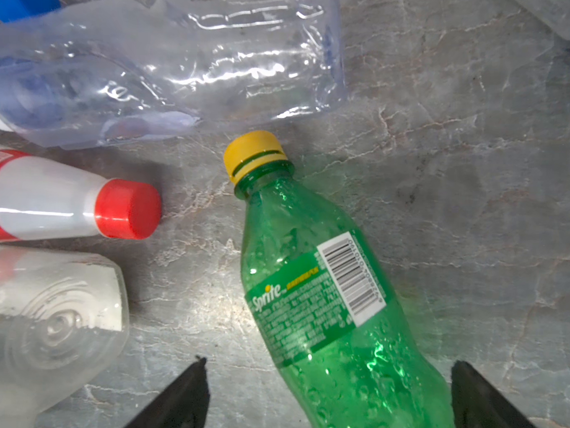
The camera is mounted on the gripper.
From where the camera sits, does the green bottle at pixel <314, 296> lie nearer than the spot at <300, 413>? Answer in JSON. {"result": true}
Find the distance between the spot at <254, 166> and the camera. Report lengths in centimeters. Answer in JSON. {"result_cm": 14}
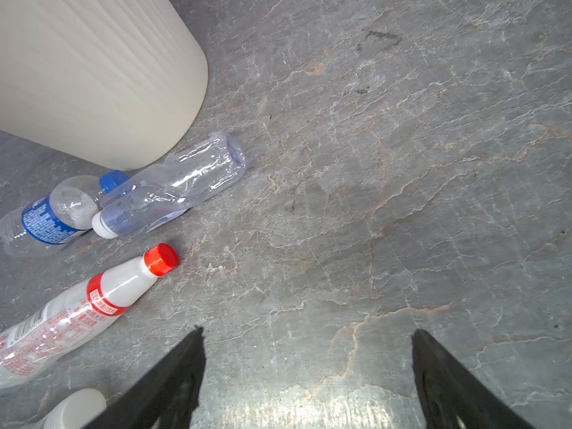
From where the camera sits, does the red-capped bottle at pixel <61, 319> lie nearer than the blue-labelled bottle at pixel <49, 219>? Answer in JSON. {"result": true}
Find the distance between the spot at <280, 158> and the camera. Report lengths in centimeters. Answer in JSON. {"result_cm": 27}
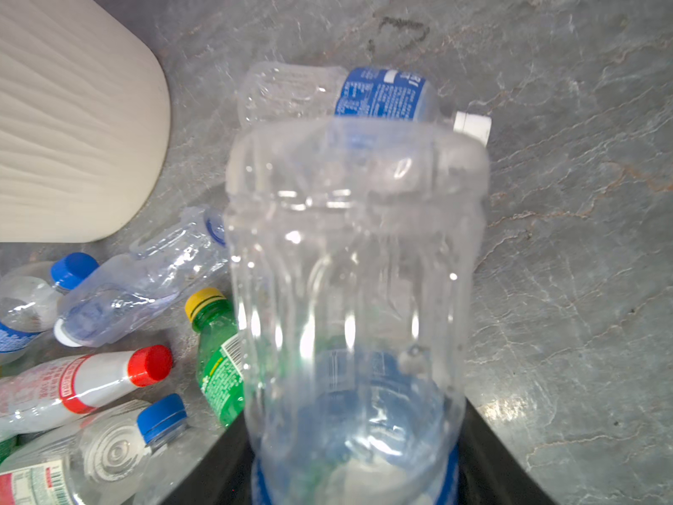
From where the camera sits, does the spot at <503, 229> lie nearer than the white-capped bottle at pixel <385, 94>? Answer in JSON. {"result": false}
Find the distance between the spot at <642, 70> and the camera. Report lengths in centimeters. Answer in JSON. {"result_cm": 16}
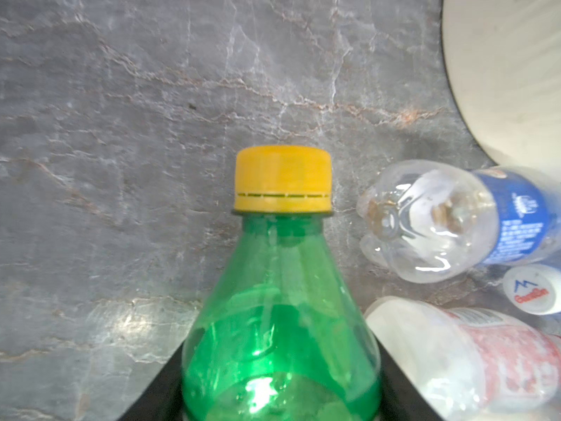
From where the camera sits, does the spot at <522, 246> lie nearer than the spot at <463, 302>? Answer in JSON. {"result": true}
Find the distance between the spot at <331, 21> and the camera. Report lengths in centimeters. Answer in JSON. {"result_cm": 16}
